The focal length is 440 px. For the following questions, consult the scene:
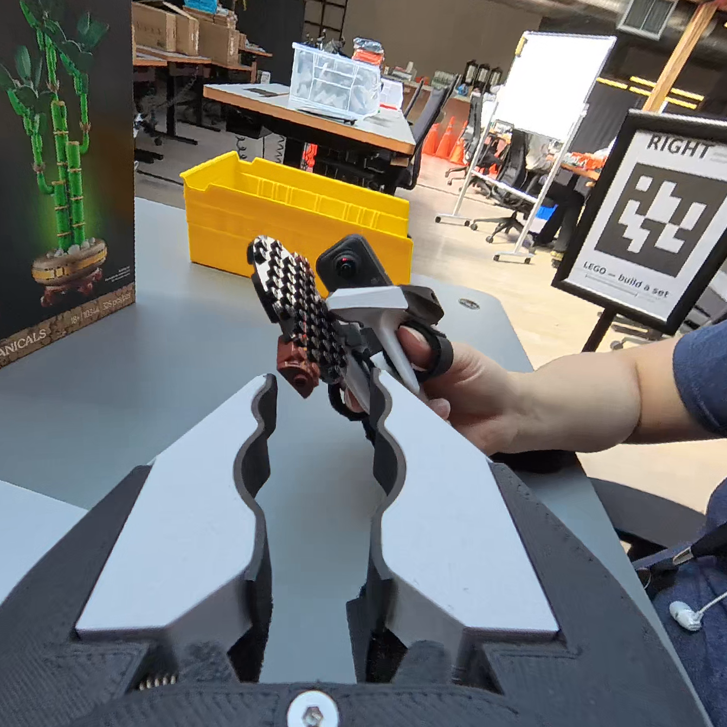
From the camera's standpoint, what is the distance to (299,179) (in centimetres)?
70.0

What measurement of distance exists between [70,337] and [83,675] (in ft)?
1.32

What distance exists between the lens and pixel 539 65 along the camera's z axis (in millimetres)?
3841

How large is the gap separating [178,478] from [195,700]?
46mm

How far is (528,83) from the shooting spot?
3.91 meters

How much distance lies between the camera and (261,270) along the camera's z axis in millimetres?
154

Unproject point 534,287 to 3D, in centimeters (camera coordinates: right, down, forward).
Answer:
(127.3, -54.6, 358.1)

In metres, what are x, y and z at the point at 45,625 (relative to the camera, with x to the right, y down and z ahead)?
(-0.047, 0.038, 0.055)

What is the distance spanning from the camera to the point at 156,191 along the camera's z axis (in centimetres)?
323.9

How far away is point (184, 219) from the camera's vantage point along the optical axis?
696mm

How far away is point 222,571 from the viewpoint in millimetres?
66

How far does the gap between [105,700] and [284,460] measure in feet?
0.92

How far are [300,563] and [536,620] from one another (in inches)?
8.71

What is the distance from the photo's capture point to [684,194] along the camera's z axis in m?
0.81

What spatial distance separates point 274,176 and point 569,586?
727 millimetres

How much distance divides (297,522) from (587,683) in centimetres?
24.6

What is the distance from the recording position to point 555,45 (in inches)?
146.79

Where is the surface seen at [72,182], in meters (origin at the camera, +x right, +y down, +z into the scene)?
(-0.222, -0.134, 0.330)
